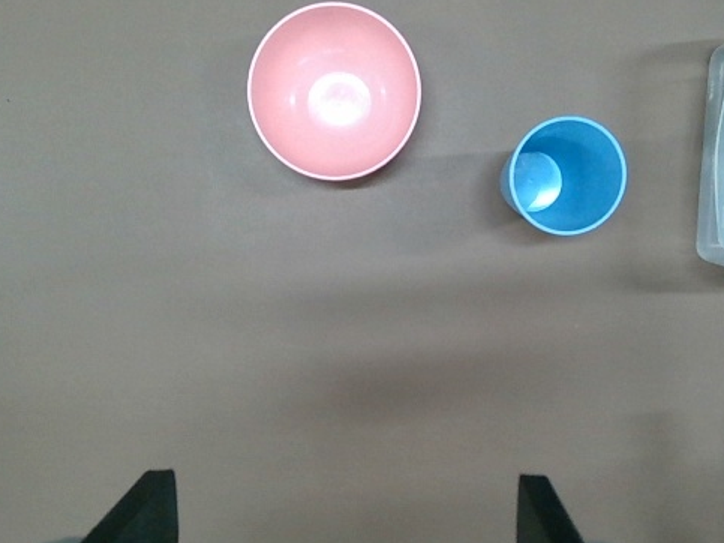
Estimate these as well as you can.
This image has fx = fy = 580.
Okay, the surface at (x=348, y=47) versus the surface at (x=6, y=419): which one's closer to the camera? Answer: the surface at (x=348, y=47)
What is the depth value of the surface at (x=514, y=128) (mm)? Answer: 500 millimetres
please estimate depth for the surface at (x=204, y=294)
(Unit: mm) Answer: 528 millimetres
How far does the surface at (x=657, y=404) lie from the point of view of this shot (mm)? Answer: 522 millimetres
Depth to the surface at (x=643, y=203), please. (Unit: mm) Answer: 503 millimetres
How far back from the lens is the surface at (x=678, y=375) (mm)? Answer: 518 millimetres
